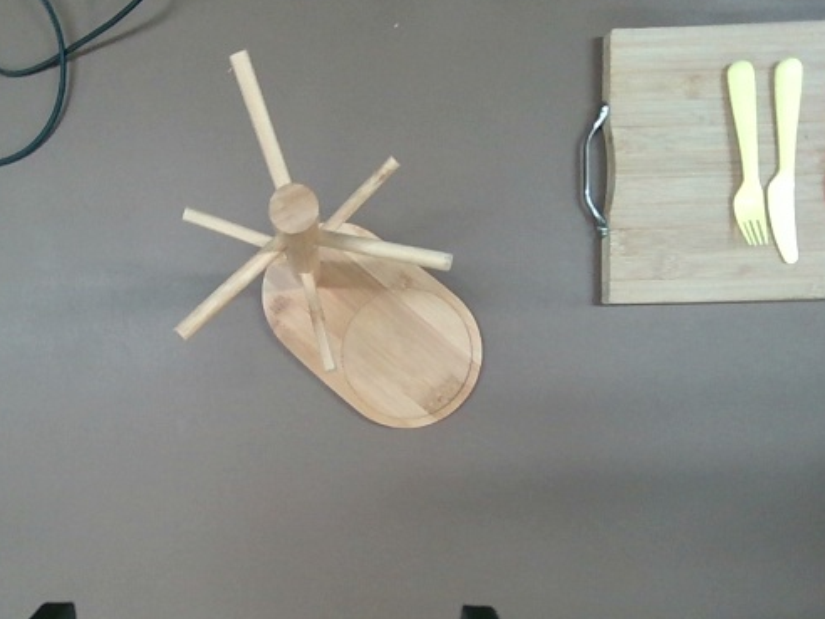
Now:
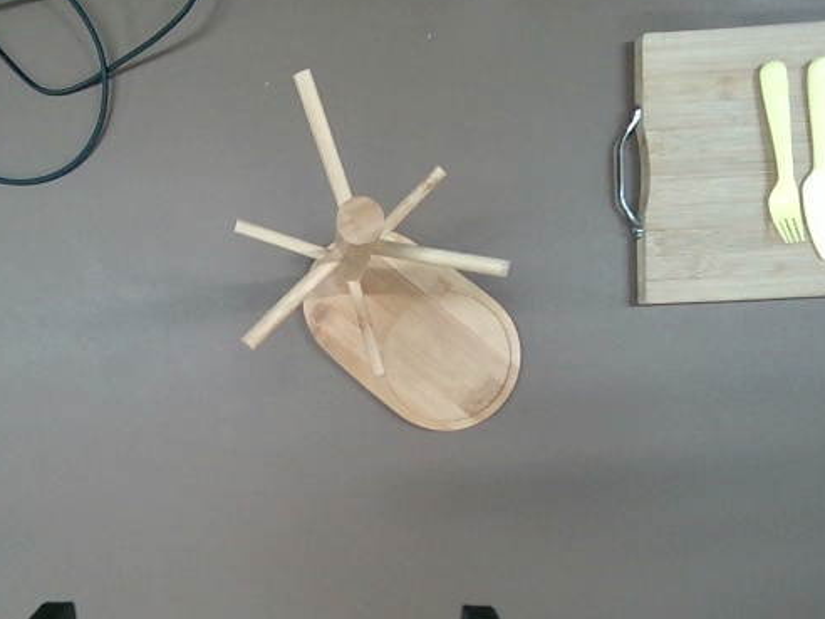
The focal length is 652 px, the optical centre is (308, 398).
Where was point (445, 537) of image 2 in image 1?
[402, 536]
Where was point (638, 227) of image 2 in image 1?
[602, 225]
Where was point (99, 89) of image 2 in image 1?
[57, 71]
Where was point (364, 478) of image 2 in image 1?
[322, 475]
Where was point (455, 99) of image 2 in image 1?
[420, 91]
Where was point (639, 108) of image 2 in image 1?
[606, 105]
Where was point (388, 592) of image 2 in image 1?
[344, 591]
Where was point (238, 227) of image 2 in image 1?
[187, 215]
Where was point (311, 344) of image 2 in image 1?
[270, 337]
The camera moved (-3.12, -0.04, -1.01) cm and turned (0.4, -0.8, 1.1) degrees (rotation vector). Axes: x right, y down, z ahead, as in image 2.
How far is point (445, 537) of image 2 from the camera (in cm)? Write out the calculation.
Same point in image 1: (402, 536)
Lens distortion: small
With the camera's turn undone = (402, 536) rotated by (-0.4, 0.8, -1.1) degrees = (414, 539)
Shift in x = 414 − 445 = -31 px
Pixels from centre = 414 − 308 = 106 px
Depth = (focal length × move right − pixels from centre × move ahead) ÷ shift = (652 × (-3.12) − 106 × (-1.01)) ÷ (-31) = (-2034.24 − (-107.06)) ÷ (-31) = -1927.18 ÷ (-31) = 62.2 cm
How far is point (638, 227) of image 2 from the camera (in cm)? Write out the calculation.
Same point in image 1: (602, 225)
Lens distortion: small
With the camera's turn undone = (602, 225) rotated by (-0.4, 0.8, -1.1) degrees = (609, 223)
Shift in x = 609 − 638 = -29 px
Pixels from centre = 609 − 308 = 301 px
Depth = (focal length × move right − pixels from centre × move ahead) ÷ shift = (652 × (-3.12) − 301 × (-1.01)) ÷ (-29) = (-2034.24 − (-304.01)) ÷ (-29) = -1730.23 ÷ (-29) = 59.7 cm
